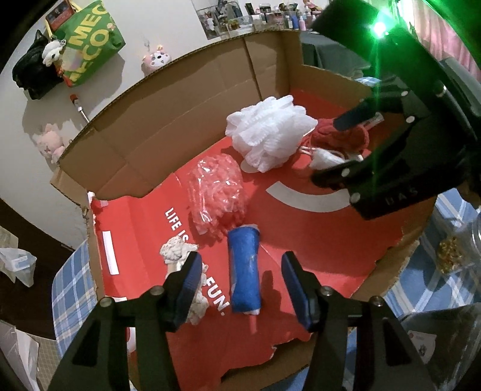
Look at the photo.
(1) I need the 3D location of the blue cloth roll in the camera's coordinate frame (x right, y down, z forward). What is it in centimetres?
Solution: [0.3, 5.1, 14.6]
